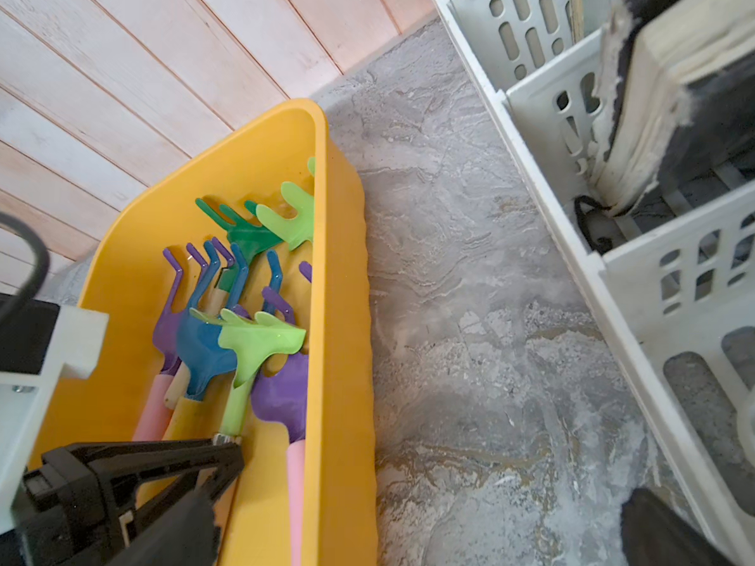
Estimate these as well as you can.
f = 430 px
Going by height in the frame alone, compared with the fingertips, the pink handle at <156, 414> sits higher.
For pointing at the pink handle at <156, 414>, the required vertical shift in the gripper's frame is down.
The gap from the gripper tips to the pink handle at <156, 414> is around 0.282 m.
